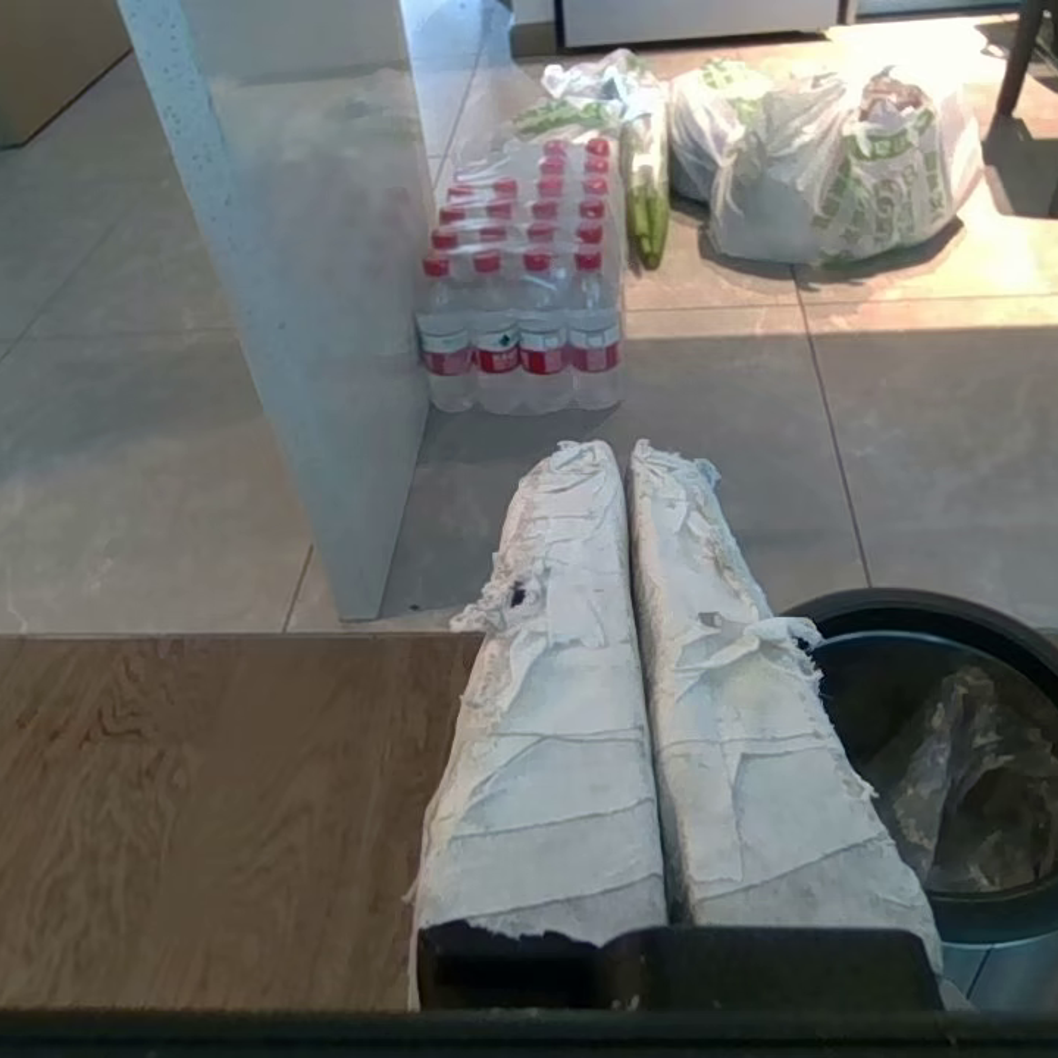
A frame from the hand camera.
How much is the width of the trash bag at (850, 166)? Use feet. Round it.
About 1 foot
